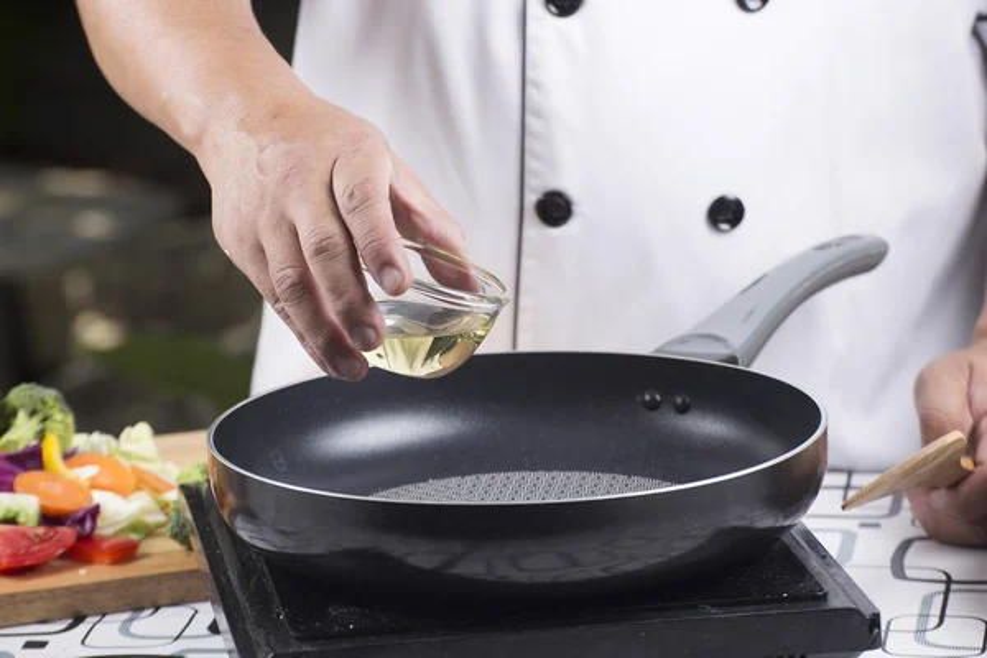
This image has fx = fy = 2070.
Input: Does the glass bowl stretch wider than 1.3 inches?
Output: yes
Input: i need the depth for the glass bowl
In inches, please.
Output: 33.0 inches
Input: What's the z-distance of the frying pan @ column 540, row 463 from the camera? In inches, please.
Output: 36.3 inches
